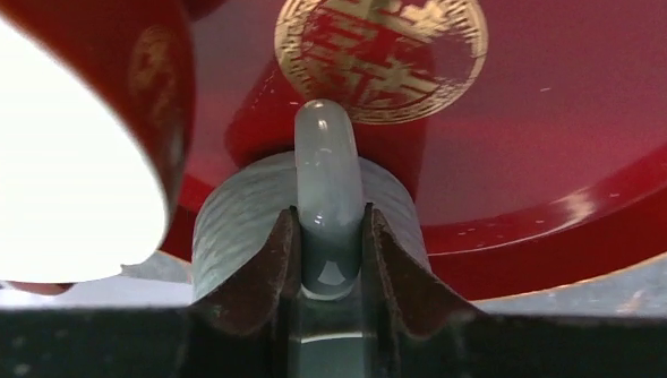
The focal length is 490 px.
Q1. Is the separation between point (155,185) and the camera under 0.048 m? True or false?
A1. False

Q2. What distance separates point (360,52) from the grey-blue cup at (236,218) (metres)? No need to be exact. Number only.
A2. 0.08

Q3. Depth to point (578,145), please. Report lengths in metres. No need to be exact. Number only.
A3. 0.20

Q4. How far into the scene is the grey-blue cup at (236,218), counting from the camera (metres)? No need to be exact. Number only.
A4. 0.18

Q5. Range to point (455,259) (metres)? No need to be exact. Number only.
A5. 0.26

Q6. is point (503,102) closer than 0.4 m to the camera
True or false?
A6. True

